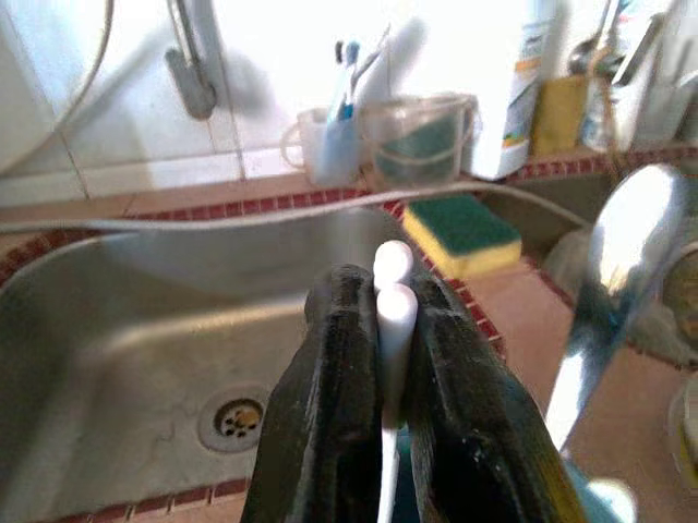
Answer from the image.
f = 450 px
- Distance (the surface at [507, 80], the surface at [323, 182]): 23 cm.
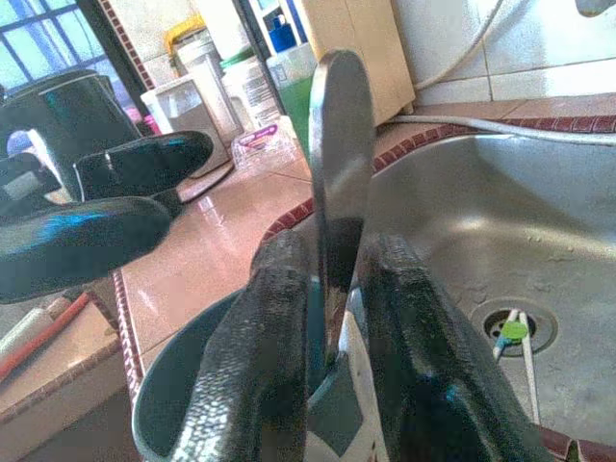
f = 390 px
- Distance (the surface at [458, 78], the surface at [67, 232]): 59 cm.
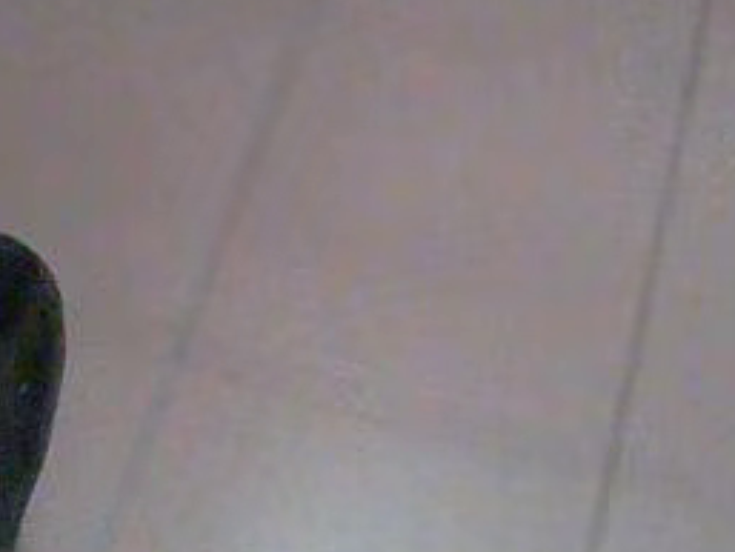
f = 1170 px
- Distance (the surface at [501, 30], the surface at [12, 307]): 82 cm.
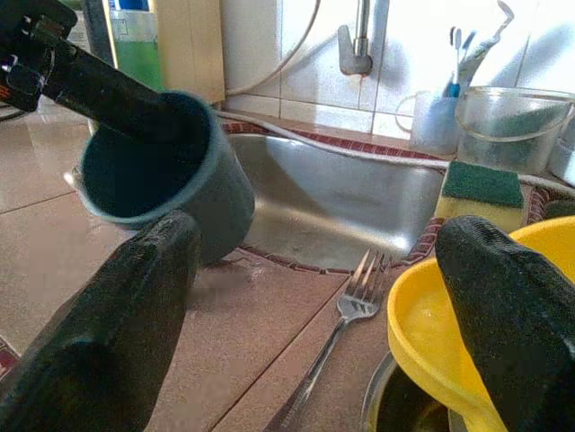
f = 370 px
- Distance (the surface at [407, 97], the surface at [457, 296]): 54 cm.
